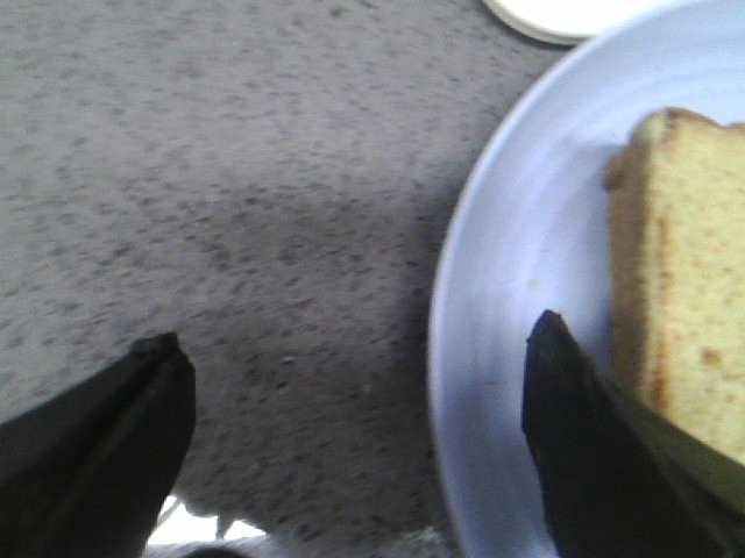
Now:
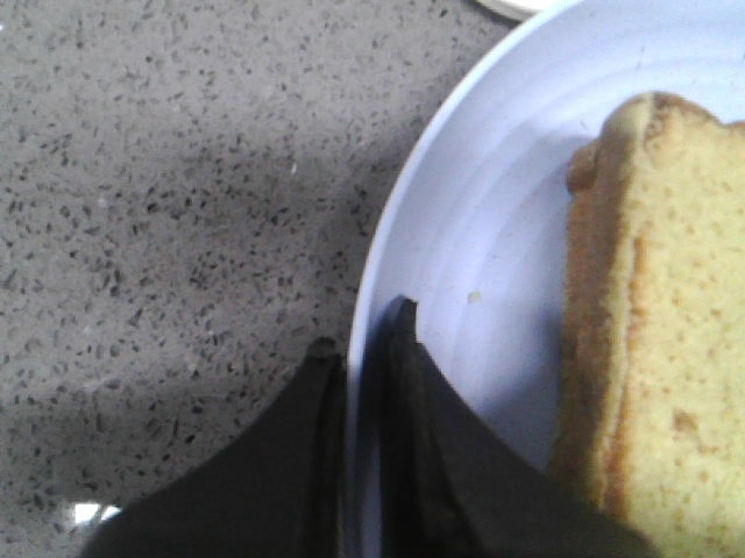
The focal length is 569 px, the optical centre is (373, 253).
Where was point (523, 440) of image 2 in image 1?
hidden
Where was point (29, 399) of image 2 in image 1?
hidden
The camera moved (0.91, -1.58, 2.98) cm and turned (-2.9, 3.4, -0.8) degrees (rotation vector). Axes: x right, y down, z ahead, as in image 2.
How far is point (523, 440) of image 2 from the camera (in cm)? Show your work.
Match in image 1: hidden, so can't triangulate
Estimated depth ≈ 15.1 cm
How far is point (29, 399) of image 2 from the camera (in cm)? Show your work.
Match in image 1: hidden, so can't triangulate
Estimated depth ≈ 13.6 cm
